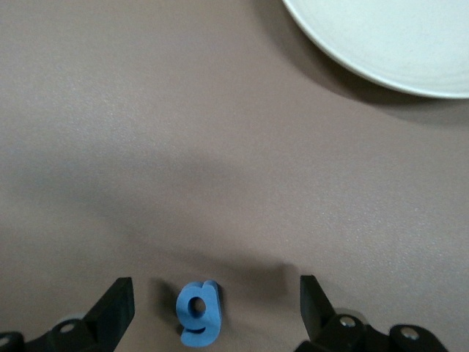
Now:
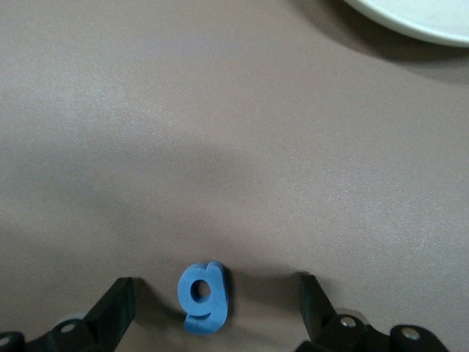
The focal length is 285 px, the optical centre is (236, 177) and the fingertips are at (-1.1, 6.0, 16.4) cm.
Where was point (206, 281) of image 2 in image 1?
[201, 298]
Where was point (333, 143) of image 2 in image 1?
[322, 163]
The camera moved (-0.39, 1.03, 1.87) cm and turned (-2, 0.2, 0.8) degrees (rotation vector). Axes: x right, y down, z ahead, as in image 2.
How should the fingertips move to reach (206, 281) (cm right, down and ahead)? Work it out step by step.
Same point in image 1: (201, 298)
Lens distortion: small
With the camera's turn undone = (201, 298) rotated by (2, -0.2, -0.8) degrees = (202, 287)
Shift in y = 287 - 281 = 6 px, too small to triangulate
Depth by eye: about 14.0 cm
Right of the camera = (x - centre x) * depth / focal length = (206 - 236) * 14.0 / 285 = -1.5 cm
Down from the camera = (y - centre y) * depth / focal length = (281 - 177) * 14.0 / 285 = 5.1 cm
From the fingertips = (right, down, depth) - fingertips = (-1.5, 5.1, 14.0) - (-1.1, 6.0, 16.4) = (-0.4, -0.9, -2.4) cm
If I closed now, would that point be between the fingertips? maybe
